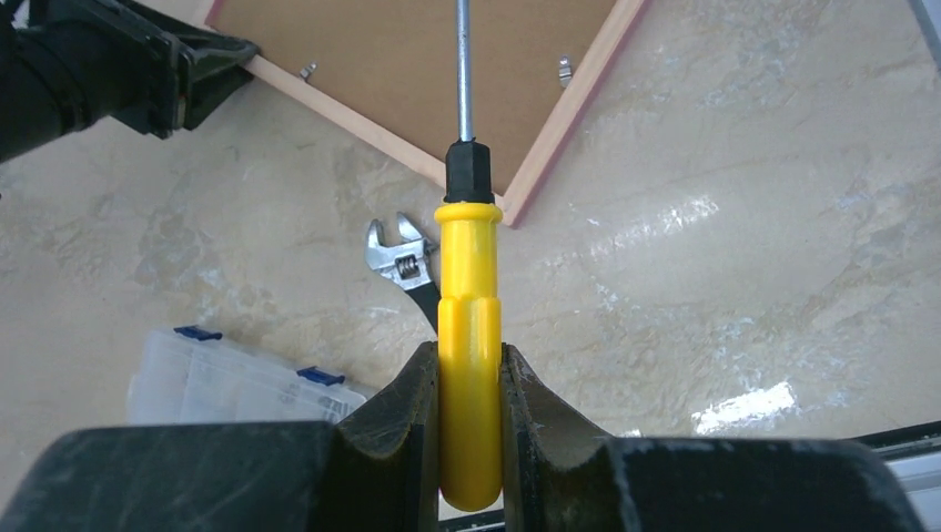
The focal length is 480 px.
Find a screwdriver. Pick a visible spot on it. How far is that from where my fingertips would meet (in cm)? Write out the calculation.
Where the fingertips would meet: pixel (473, 358), depth ≈ 14.8 cm
Screwdriver: pixel (468, 216), depth ≈ 12.7 cm
Ahead = object depth − fingertip depth = 12.7 − 14.8 = -2.1 cm
Right of the fingertips ≈ -0.1 cm
Down from the fingertips ≈ -4.1 cm
Distance = √(ahead² + right² + down²) = √((-2.1)² + (-0.1)² + (-4.1)²) = 4.6 cm
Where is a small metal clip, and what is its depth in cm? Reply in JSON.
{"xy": [563, 61], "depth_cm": 32.7}
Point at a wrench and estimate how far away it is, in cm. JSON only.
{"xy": [396, 261], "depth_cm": 35.6}
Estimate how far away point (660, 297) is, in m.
0.32
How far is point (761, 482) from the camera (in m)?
0.03
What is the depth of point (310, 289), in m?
0.39
